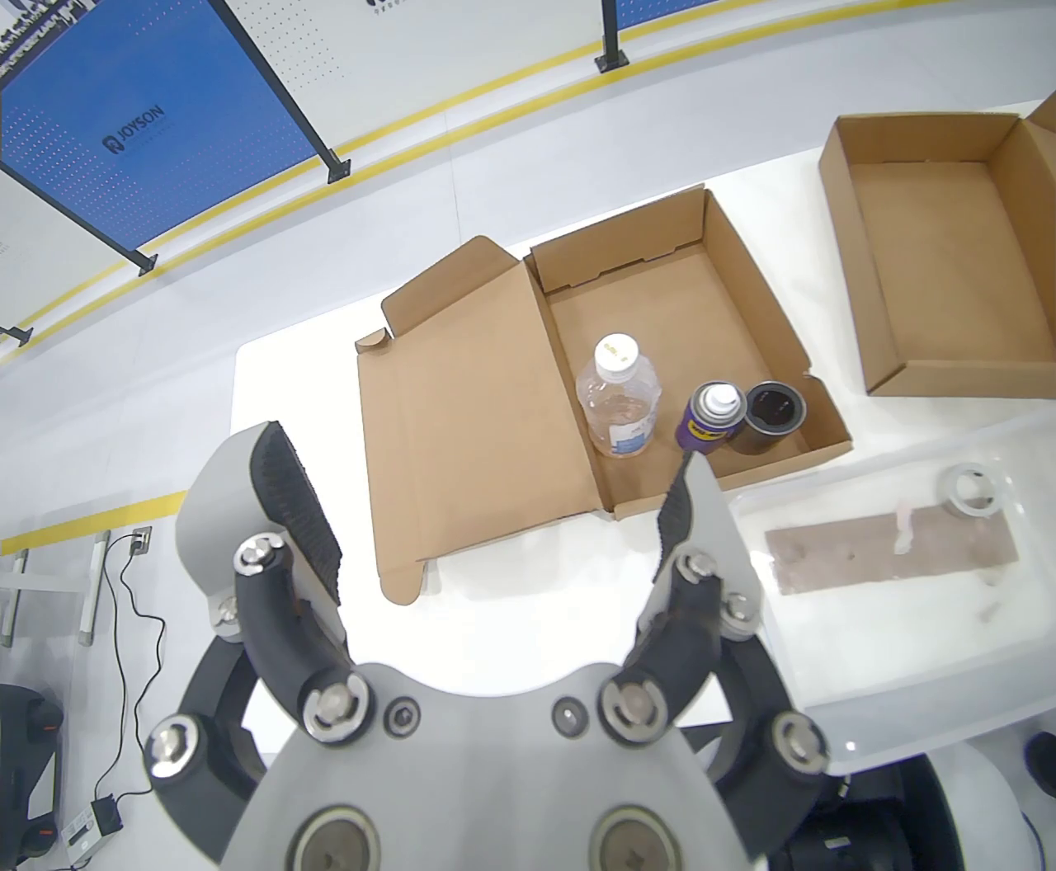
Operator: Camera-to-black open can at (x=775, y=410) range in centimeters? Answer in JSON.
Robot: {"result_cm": 34.9}
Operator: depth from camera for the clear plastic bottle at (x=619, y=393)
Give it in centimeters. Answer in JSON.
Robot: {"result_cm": 29.8}
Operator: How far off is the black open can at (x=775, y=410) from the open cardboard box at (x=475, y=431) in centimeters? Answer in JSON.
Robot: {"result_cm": 29.4}
